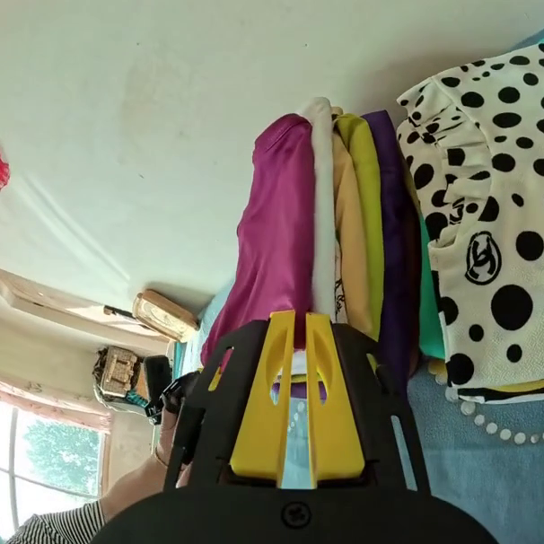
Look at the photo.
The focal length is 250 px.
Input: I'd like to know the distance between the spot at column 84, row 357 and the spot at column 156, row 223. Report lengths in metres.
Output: 3.347 metres
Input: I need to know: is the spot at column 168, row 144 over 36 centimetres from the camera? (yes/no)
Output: yes
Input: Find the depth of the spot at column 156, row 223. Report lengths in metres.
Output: 0.765 metres
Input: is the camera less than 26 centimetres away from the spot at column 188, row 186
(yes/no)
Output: no
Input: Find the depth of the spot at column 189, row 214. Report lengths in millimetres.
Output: 721 millimetres
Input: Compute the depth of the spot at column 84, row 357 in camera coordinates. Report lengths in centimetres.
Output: 286.8 centimetres
